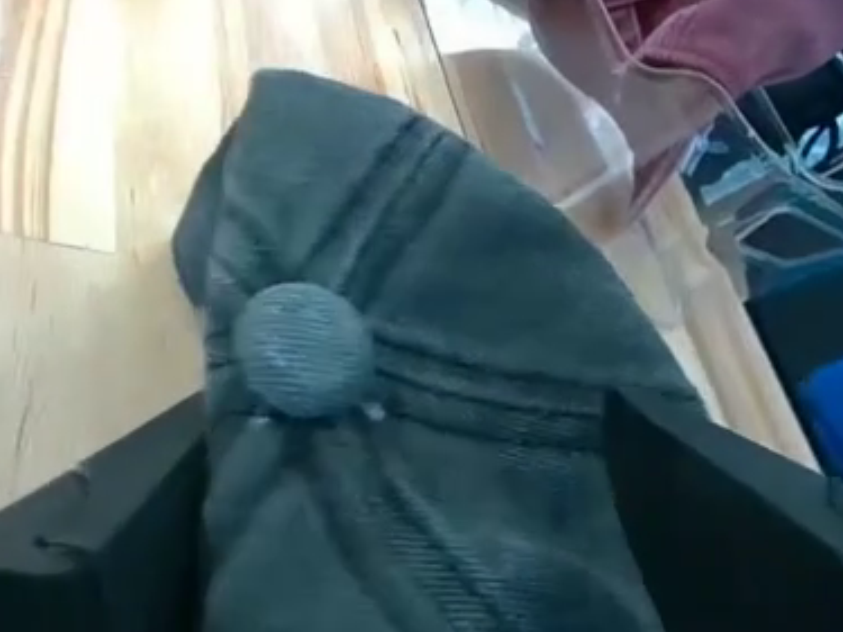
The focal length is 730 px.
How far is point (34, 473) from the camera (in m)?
0.15
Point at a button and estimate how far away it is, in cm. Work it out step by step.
Pixel: (302, 342)
Edges: (237, 351), (372, 351)
Size in the image = 372 − 237 = 135 px
True size ≈ 1.7 cm
Depth = focal length × true size ÷ size in the image = 730 × 1.7 ÷ 135 = 9.2 cm
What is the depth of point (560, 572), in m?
0.09
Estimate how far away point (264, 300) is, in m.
0.09
